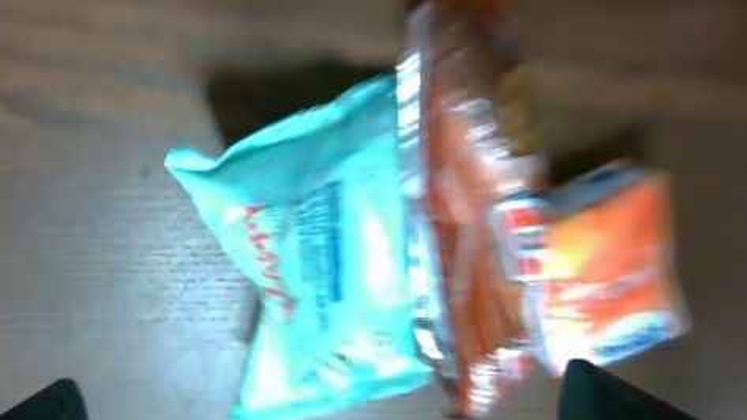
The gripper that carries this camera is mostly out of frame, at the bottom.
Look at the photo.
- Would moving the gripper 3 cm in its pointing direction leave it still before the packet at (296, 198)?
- yes
